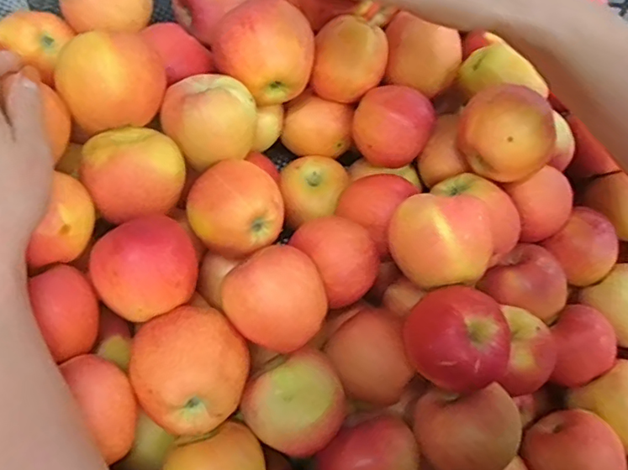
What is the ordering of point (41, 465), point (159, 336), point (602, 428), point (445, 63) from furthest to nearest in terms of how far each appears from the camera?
point (445, 63) > point (602, 428) > point (159, 336) > point (41, 465)

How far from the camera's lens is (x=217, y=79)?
40.1 cm

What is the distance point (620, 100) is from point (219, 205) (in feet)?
0.829

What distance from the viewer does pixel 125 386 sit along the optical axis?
0.329 m

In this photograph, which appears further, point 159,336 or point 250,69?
point 250,69

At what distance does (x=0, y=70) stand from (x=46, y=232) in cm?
10.0

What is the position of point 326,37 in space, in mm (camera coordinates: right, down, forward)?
(10, -158, 430)

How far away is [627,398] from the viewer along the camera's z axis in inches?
16.69

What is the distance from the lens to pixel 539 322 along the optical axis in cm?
40.9

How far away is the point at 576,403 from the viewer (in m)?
0.435

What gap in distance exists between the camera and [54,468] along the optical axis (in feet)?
0.815

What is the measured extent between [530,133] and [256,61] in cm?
21.0

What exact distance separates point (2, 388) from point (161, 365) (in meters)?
0.090

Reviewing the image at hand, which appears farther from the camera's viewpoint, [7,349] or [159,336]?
[159,336]

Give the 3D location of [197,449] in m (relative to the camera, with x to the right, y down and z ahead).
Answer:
(-0.071, 0.132, 0.327)

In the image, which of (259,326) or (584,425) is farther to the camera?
(584,425)

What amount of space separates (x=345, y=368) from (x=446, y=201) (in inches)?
5.35

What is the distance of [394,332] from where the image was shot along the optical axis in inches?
15.35

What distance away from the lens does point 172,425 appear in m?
0.331

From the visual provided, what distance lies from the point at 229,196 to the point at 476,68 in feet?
0.831

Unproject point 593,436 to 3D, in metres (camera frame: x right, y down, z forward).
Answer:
(0.196, 0.142, 0.387)

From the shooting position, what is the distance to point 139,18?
446mm

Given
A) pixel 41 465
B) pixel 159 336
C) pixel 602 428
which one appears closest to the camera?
pixel 41 465
